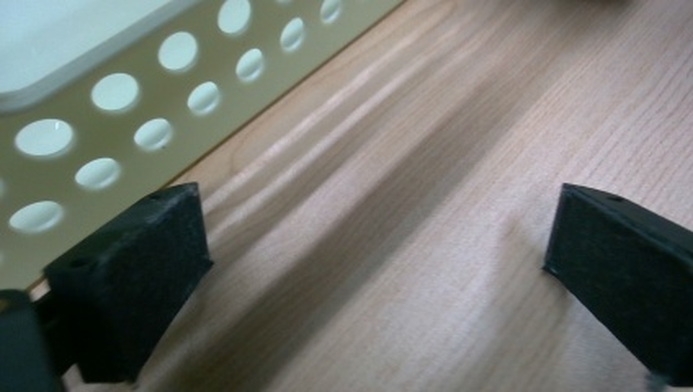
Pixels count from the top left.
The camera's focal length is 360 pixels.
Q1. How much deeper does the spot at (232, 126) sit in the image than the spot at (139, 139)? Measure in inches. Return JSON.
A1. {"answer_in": 0.8}

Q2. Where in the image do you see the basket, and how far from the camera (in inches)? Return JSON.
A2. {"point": [123, 105], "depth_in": 2.9}

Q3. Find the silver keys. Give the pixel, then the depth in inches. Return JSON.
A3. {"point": null, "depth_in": null}

